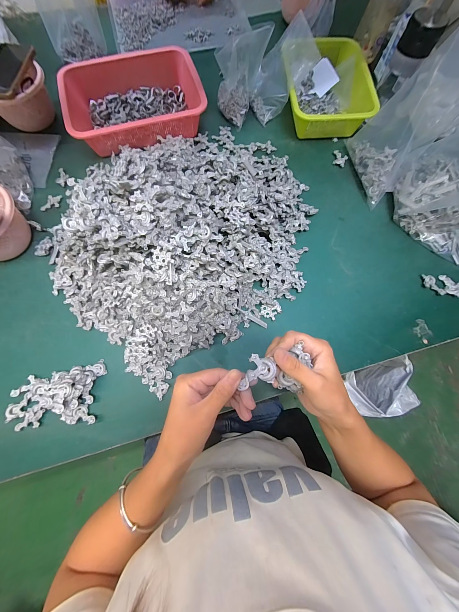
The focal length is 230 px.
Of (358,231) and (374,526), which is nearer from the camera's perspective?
(374,526)

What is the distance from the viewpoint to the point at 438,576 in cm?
17.3

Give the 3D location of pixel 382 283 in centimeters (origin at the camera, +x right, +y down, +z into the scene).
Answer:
(31.6, -4.7, 46.7)

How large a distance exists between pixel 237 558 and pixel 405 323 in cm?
45.9

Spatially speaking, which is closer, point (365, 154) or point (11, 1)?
point (365, 154)

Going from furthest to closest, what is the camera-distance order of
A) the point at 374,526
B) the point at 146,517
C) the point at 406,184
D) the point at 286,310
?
the point at 406,184
the point at 286,310
the point at 146,517
the point at 374,526

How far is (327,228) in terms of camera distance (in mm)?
503

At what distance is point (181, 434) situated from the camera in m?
0.21

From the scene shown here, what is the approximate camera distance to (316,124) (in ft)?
1.89

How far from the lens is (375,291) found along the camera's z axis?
46.4 centimetres

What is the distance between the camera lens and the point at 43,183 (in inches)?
20.94

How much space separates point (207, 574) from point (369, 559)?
0.12 metres

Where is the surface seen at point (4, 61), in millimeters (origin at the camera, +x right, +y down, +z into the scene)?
(-577, -627, 583)

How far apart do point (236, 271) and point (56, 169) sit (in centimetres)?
50.3

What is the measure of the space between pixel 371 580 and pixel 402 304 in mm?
429

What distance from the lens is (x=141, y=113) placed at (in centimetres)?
56.6

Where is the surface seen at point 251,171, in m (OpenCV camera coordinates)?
(0.045, -0.270, 0.456)

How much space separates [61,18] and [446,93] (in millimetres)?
968

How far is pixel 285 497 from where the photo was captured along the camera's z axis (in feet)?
0.71

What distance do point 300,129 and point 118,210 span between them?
1.604 feet

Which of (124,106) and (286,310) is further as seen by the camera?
(124,106)

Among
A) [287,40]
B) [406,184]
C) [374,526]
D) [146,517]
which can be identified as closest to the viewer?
[374,526]

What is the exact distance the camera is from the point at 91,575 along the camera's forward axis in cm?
24.1
